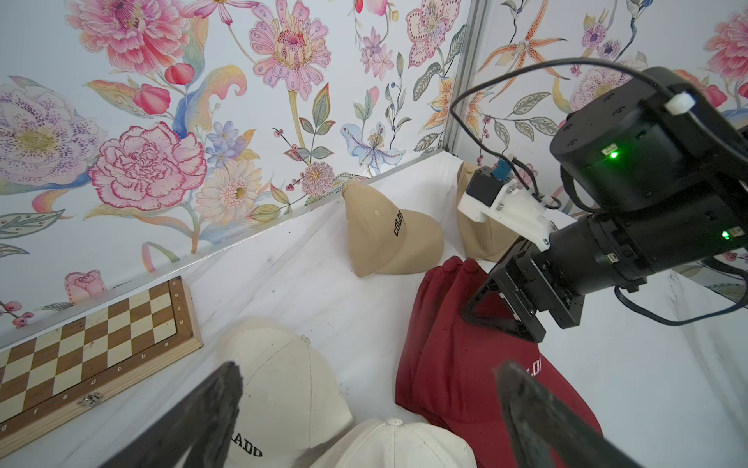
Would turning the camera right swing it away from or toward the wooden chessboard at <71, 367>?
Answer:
Away from.
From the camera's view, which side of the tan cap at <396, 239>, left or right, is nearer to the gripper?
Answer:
Left.
